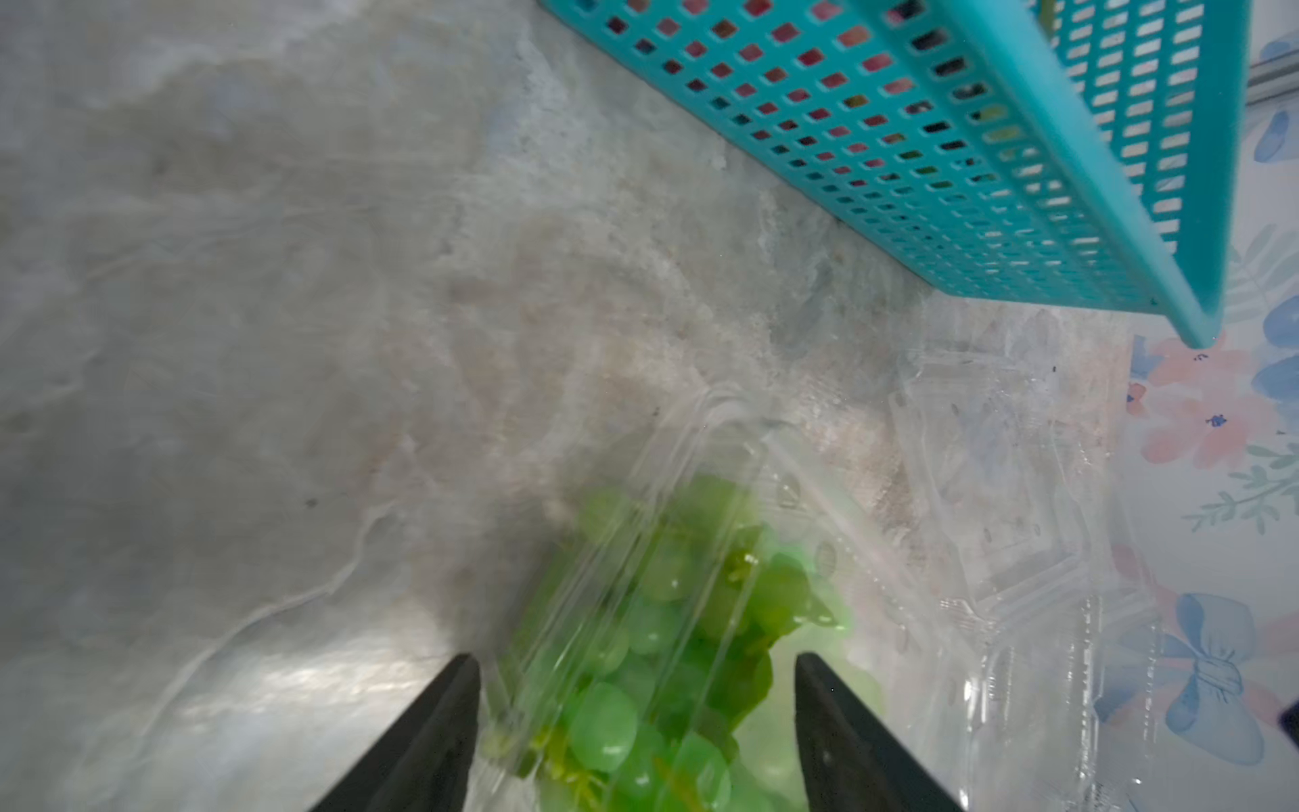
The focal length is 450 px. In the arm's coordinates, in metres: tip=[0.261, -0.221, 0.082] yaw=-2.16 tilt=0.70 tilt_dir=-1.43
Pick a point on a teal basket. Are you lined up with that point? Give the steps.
Teal basket: at (913, 108)
Spot straight below the gripper: (532, 571)
Error right in the picture ~ 0.089 m
Error up in the picture ~ 0.133 m
Picture right, in the arm's axes = (cos(yaw), sin(yaw)) = (cos(-2.16), sin(-2.16)) = (-0.556, -0.831)
Picture up, in the arm's axes = (-sin(yaw), cos(yaw)) = (0.831, -0.556)
Move = error right * picture right + error up * picture up = 0.089 * (-0.556, -0.831) + 0.133 * (0.831, -0.556) = (0.061, -0.148) m
Target = tip + move = (0.261, -0.221) + (0.061, -0.148) = (0.322, -0.369) m
Distance to move = sqrt(0.061**2 + (-0.148)**2) = 0.160 m
Lined up (within 0.02 m)? 0.160 >= 0.02, so no
